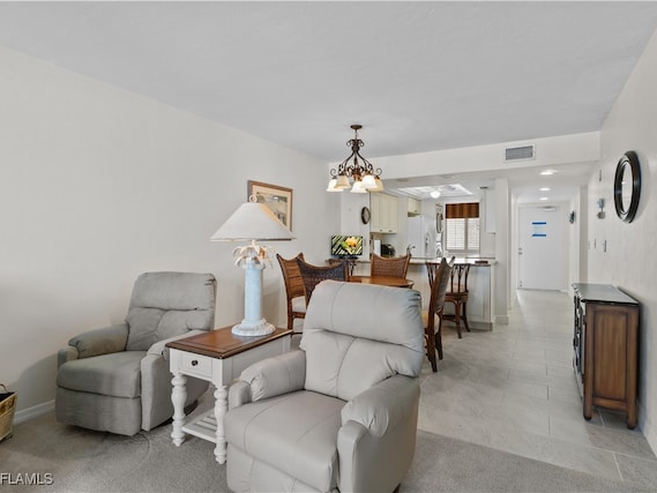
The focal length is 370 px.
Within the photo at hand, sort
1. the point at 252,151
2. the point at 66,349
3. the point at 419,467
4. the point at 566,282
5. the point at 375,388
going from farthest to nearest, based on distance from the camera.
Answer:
the point at 566,282 → the point at 252,151 → the point at 66,349 → the point at 419,467 → the point at 375,388

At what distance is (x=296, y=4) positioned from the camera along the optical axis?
6.40 feet

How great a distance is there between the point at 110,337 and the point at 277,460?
1764 millimetres

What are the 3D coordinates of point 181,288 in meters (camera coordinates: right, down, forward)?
(-1.08, 0.31, 2.82)

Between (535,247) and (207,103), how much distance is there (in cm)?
827

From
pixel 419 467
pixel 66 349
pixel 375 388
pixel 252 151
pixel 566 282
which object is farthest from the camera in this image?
pixel 566 282

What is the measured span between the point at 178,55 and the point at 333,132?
1.97 meters

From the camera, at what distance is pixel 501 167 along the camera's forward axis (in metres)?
4.60

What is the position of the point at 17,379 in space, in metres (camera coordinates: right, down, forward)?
(-2.06, 0.89, 2.57)

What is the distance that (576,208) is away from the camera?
7.14 meters

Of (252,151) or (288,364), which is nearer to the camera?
(288,364)

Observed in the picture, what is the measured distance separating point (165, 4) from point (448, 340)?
4.21 metres

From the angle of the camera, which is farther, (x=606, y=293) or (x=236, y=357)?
(x=606, y=293)

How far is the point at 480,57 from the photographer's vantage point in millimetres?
2459

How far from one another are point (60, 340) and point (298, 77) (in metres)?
2.59

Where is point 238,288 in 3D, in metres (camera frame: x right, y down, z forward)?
(-0.99, 0.46, 4.19)

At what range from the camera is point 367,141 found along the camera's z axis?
4.55 meters

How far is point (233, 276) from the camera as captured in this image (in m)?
4.14

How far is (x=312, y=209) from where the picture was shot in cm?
535

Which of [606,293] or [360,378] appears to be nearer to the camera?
[360,378]

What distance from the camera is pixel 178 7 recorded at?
6.56 ft

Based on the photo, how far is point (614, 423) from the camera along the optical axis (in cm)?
241

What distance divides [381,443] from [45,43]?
3.02m
